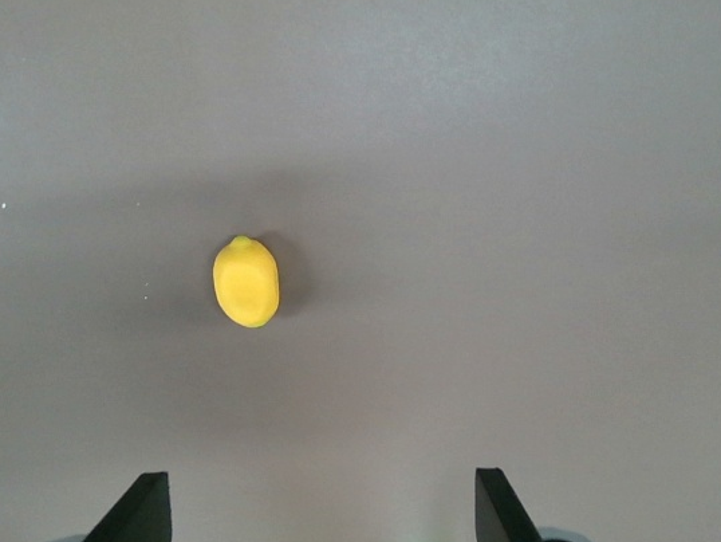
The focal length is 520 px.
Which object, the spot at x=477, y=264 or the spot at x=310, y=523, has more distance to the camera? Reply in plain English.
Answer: Between the spot at x=477, y=264 and the spot at x=310, y=523, the one lying at greater depth is the spot at x=310, y=523.
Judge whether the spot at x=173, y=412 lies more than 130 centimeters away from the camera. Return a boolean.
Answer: false
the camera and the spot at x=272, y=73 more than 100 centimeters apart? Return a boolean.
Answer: false
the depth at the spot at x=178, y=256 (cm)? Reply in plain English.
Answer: Seen from the camera, the spot at x=178, y=256 lies at a depth of 52.9 centimeters.
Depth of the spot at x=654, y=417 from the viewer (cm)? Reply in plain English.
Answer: The distance from the camera to the spot at x=654, y=417 is 59.9 centimeters.
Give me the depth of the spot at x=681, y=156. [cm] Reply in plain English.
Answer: Along the camera's viewing axis, the spot at x=681, y=156 is 51.1 centimeters out.
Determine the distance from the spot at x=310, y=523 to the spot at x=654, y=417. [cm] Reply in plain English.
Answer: A straight line from the spot at x=310, y=523 to the spot at x=654, y=417 would be 43.3 centimeters long.
